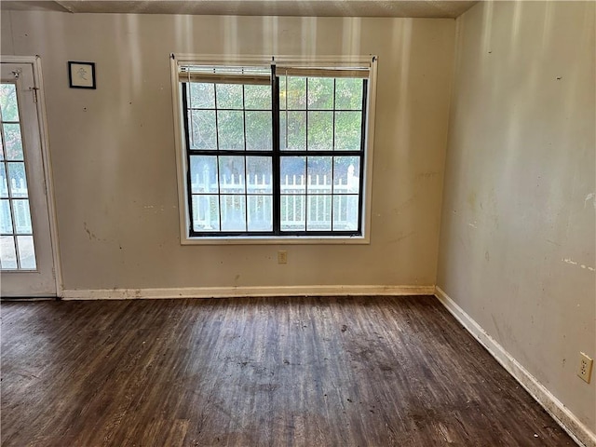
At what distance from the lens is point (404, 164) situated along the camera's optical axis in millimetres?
3285

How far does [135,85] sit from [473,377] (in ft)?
11.0

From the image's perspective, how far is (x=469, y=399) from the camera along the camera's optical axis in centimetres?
204

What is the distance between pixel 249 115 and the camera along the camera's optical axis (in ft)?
10.7

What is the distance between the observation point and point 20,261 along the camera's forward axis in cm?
329

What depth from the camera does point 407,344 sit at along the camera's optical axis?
2.64m

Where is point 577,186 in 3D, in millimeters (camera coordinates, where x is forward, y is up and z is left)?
(1774, 180, -1368)

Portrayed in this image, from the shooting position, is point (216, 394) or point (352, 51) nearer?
point (216, 394)

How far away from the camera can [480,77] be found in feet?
8.80

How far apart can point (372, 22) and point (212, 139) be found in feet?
5.52

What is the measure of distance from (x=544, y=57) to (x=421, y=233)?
1.75 m

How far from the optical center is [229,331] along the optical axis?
282 cm

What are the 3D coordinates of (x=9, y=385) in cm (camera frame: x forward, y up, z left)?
(216, -96, 171)

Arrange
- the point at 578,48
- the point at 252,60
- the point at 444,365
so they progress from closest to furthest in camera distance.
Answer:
1. the point at 578,48
2. the point at 444,365
3. the point at 252,60

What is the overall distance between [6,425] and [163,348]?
903 mm

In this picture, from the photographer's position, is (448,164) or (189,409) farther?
(448,164)

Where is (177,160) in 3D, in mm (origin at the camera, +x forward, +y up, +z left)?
(3197, 554, 1062)

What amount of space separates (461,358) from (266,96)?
2.58m

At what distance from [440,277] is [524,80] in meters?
1.84

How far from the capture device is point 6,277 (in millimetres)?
3289

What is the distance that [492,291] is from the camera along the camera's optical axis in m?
2.55

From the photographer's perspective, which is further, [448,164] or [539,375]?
[448,164]

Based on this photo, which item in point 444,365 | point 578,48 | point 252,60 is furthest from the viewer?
point 252,60
